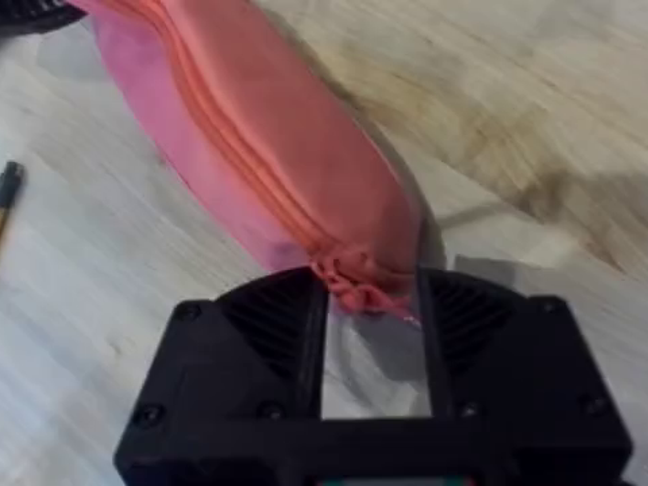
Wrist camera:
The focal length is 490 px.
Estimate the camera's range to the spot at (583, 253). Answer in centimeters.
22.4cm

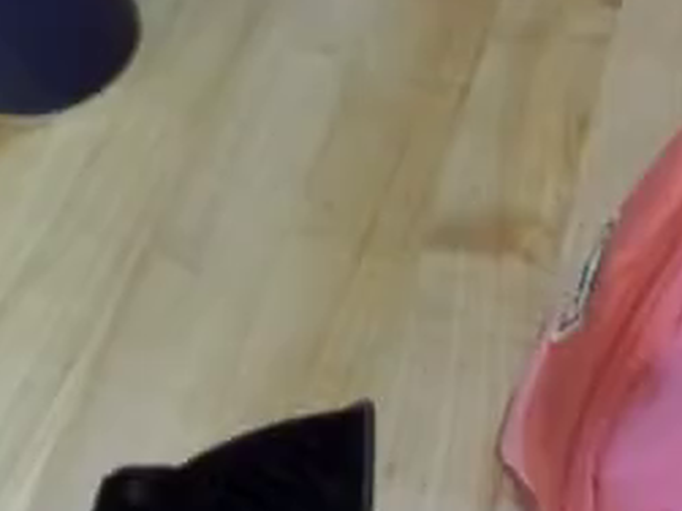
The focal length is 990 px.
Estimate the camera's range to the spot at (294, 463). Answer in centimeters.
14.1cm

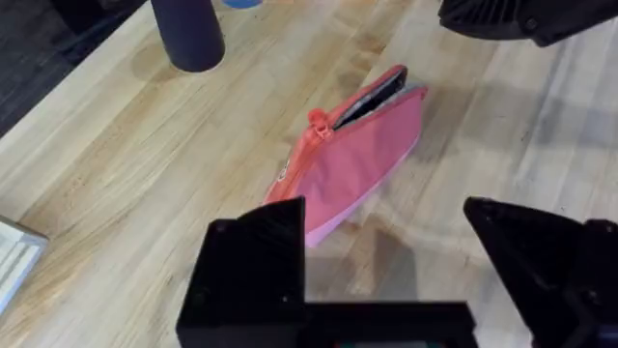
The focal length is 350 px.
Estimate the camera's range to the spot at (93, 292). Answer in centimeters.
35.7cm

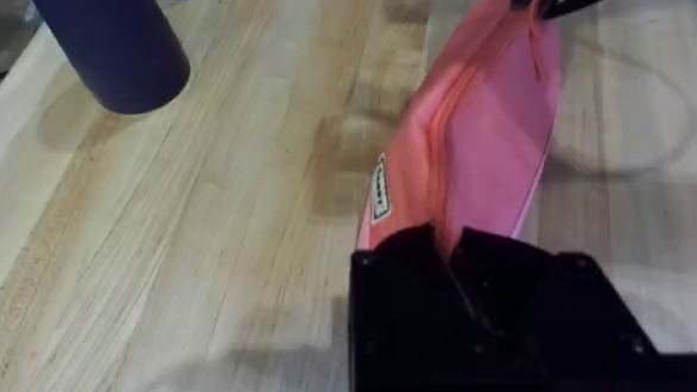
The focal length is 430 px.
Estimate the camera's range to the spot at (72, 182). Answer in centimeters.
29.5cm

